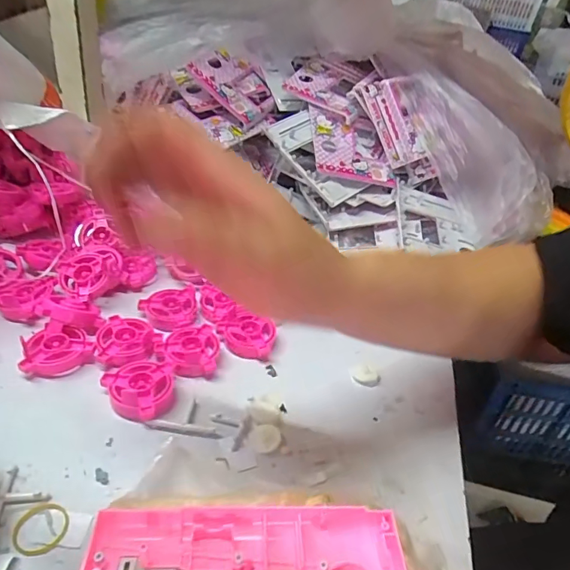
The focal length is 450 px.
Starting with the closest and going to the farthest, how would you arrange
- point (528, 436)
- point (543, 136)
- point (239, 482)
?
point (239, 482) → point (543, 136) → point (528, 436)

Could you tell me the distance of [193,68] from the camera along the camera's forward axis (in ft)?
1.93

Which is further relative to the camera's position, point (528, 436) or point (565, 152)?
point (528, 436)

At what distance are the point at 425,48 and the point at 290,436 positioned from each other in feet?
1.98

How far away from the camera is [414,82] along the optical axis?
0.61 meters

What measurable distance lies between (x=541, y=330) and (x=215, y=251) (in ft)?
0.87

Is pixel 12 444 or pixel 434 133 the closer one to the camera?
pixel 12 444

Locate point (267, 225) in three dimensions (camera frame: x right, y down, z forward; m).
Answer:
(-0.007, -0.026, 0.198)

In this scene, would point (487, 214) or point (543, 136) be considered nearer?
point (487, 214)

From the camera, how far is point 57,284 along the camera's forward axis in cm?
44.0

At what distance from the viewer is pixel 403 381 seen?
1.310 ft

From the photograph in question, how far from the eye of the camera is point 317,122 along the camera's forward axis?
23.22 inches

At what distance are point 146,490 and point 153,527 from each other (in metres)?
0.04

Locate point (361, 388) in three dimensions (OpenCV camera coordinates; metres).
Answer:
(0.067, 0.091, 0.392)

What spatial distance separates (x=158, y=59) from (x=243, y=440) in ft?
1.64

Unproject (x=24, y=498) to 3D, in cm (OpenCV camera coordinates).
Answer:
(-16.1, 13.2, 28.1)

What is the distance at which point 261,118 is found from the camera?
0.62 metres

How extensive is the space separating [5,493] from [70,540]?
0.176 ft

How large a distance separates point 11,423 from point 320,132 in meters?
0.47

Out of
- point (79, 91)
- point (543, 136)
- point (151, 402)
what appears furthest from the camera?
point (543, 136)

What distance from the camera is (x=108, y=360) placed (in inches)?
14.67

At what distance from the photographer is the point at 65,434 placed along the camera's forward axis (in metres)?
0.33

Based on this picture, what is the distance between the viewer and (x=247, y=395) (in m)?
0.37
